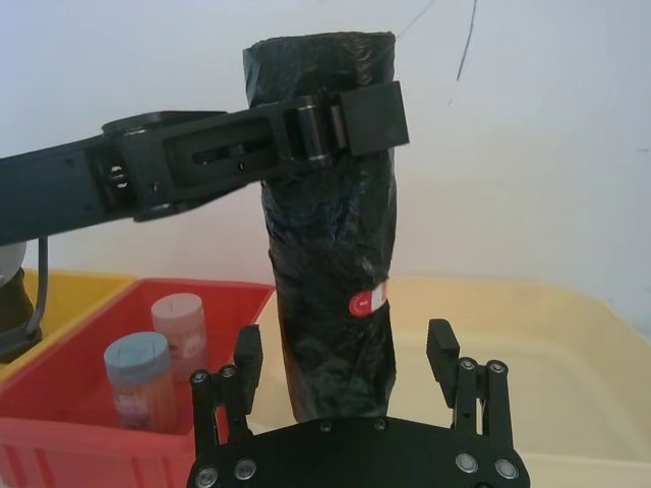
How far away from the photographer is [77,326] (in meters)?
0.390

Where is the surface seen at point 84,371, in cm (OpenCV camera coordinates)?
(-23.9, 12.6, 39.0)

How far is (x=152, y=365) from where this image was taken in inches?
12.71

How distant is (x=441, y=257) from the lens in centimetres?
52.1

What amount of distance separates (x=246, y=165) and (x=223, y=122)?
0.012m

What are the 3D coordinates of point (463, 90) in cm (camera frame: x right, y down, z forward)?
(15.2, -17.2, 44.6)

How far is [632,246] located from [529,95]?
23.1 cm

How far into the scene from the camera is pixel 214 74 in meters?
0.470

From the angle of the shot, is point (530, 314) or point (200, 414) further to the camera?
point (530, 314)

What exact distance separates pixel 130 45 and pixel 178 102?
0.082 meters

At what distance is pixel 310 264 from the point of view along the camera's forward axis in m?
0.143

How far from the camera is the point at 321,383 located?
0.535ft

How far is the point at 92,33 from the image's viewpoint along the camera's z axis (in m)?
0.468

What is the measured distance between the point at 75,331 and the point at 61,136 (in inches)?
11.05

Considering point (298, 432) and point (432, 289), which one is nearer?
point (298, 432)

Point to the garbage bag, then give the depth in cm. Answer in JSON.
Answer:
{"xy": [332, 234], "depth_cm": 13.6}

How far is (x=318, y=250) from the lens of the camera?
0.139m
